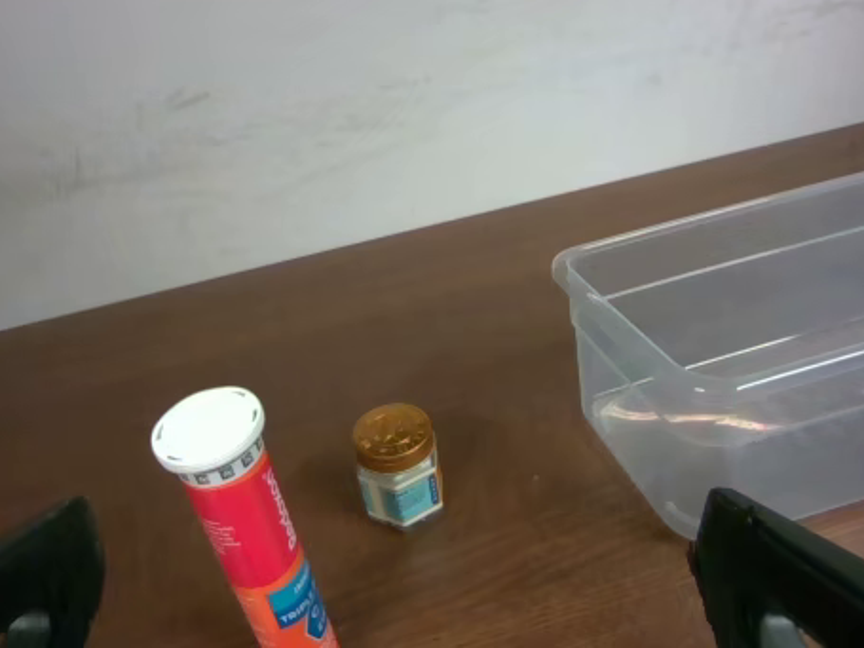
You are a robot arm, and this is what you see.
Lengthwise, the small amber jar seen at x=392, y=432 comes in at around 6 cm.
